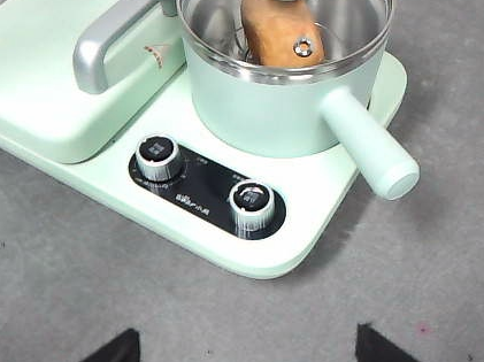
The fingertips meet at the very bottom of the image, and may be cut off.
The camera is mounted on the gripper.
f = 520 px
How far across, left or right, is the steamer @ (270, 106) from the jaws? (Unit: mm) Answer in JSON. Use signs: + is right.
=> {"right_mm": 17}
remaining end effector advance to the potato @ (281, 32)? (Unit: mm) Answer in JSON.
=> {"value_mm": 297}
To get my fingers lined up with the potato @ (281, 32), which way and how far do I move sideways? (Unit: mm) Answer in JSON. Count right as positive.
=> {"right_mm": 25}
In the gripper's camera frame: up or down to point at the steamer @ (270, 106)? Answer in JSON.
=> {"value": "up"}
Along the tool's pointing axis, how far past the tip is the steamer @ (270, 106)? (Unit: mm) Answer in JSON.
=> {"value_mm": 266}
